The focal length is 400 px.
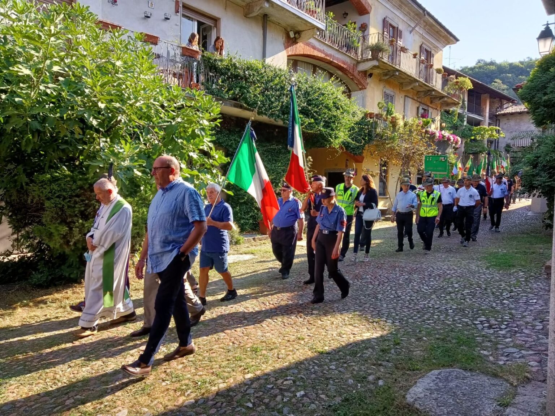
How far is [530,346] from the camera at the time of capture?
433 centimetres

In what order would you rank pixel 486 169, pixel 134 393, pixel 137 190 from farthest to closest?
pixel 486 169
pixel 137 190
pixel 134 393

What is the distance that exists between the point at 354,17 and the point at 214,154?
1623cm

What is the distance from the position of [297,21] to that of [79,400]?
1413 centimetres

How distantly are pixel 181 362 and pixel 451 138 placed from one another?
78.2 ft

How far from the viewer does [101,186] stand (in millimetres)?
4668

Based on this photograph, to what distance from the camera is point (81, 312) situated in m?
5.77

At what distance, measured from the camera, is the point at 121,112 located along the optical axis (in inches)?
234

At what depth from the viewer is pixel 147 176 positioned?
6.12 m

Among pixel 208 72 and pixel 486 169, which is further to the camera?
pixel 486 169

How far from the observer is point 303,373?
3779 mm

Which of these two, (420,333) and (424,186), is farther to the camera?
(424,186)

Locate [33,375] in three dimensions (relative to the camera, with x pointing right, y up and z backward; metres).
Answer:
(-2.32, -1.59, -3.85)

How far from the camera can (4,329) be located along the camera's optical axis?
5141 millimetres

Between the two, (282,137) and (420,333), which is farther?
(282,137)

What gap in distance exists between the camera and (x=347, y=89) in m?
20.2

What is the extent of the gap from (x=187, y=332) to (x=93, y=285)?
1.46 meters

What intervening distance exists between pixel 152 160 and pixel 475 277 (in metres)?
6.07

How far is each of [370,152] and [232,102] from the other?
9655mm

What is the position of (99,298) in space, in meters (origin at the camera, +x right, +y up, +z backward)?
(-2.09, -1.07, -4.76)

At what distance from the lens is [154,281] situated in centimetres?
449

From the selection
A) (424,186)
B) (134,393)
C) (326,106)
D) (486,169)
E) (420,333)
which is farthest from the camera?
(486,169)

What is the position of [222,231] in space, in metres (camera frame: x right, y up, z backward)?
(-0.78, -0.33, -5.71)
